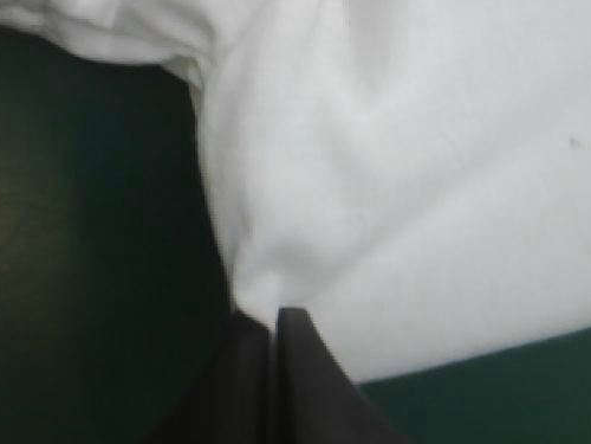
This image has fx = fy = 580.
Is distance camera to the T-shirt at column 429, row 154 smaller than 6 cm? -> No
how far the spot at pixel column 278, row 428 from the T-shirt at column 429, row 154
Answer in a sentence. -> Taking depth into account, the spot at pixel column 278, row 428 and the T-shirt at column 429, row 154 are 7.0 cm apart.
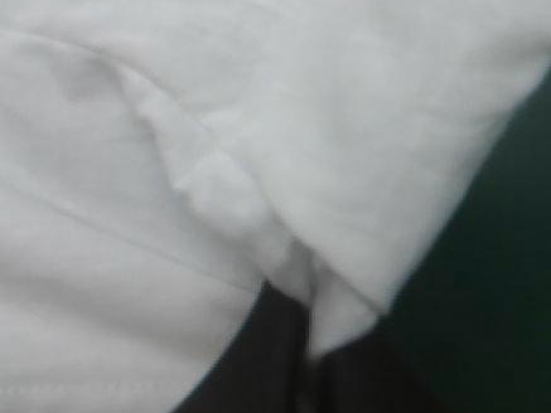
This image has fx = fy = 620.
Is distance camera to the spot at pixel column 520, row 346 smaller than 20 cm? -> Yes
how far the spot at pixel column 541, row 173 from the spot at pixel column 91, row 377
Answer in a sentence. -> Taking depth into account, the spot at pixel column 541, row 173 and the spot at pixel column 91, row 377 are 9.2 cm apart.
